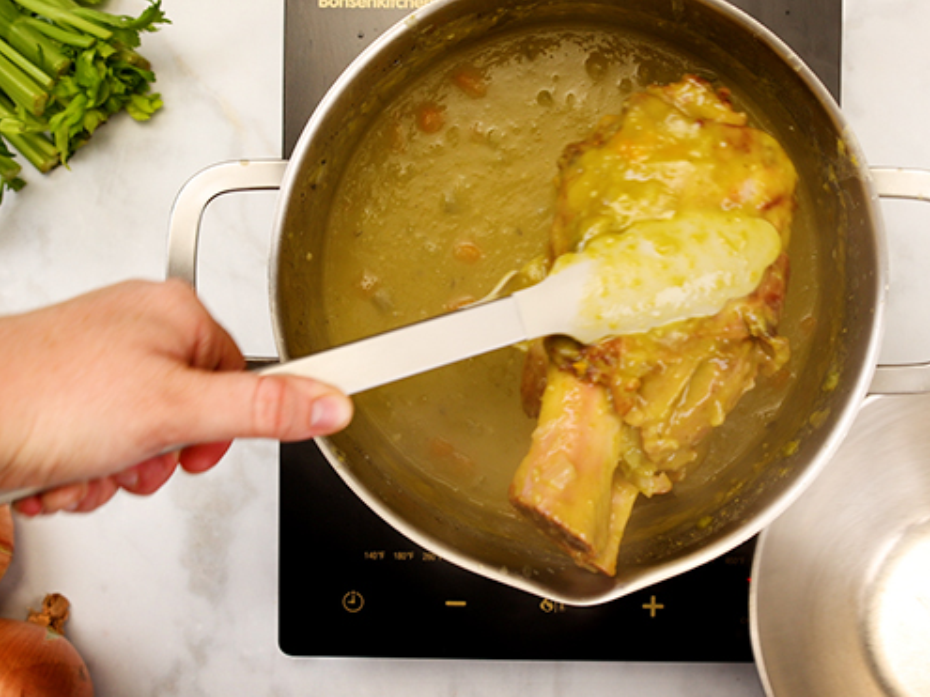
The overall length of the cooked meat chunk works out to 19.7 centimetres.
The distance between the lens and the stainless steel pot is 41.8 centimetres.
